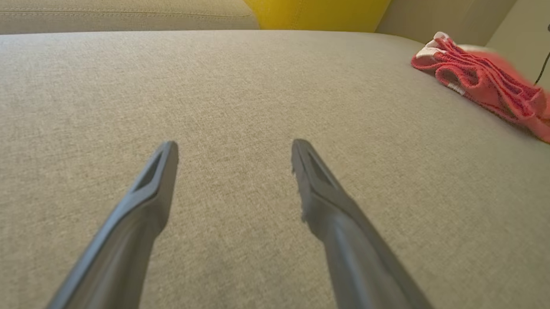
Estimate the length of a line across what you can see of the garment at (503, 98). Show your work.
Actual span ≈ 5.3 cm
Edges: (494, 115), (519, 73)
Span in pixels = √((519 − 494)² + (115 − 73)²) = 49 px
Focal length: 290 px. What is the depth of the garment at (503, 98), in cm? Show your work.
Depth = focal length × actual span ÷ span in pixels = 290 × 5.3 ÷ 49 = 31.4 cm
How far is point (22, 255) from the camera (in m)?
0.101
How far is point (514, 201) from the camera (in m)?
0.195
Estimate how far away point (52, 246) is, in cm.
10.6
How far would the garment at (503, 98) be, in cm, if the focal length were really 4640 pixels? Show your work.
Depth = focal length × actual span ÷ span in pixels = 4640 × 5.3 ÷ 49 = 501.9 cm
